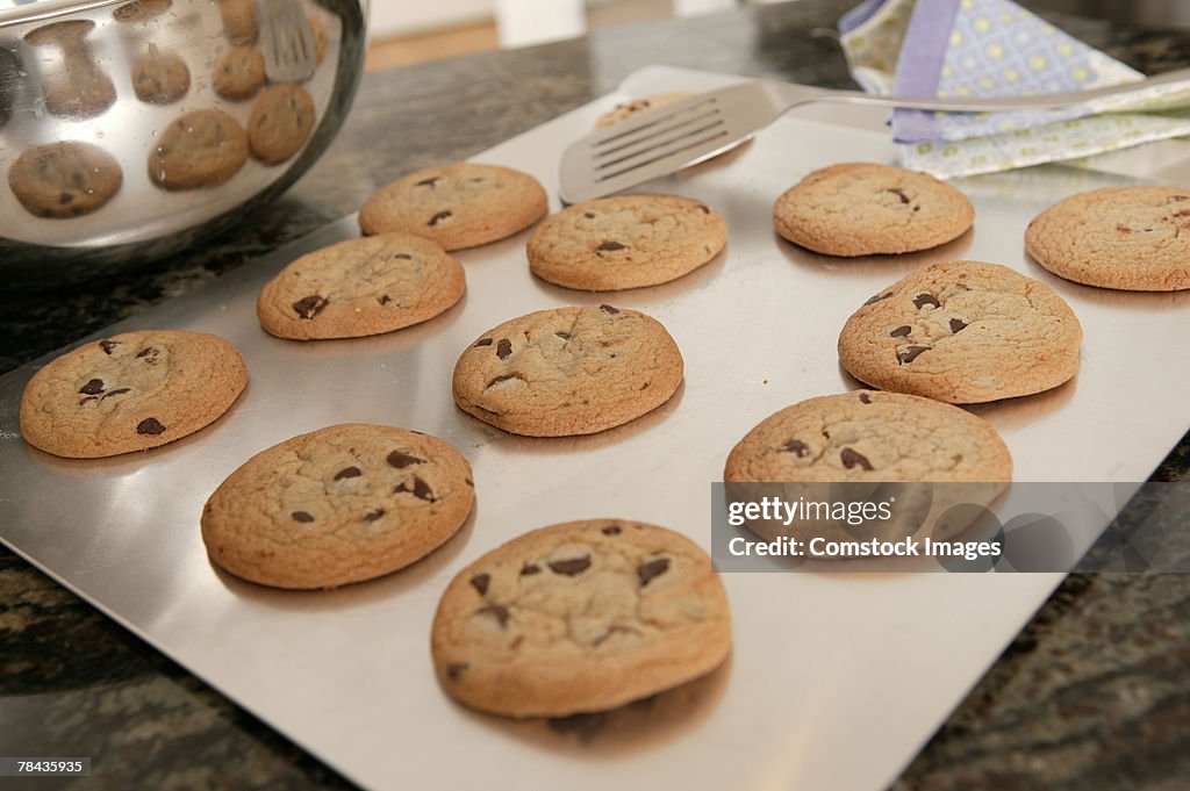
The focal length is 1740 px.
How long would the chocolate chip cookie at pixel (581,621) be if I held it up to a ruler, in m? 0.082 m
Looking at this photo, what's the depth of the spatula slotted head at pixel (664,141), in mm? 730 mm
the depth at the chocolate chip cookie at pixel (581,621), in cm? 48.0 cm
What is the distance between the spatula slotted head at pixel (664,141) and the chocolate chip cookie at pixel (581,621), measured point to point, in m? 0.304 m
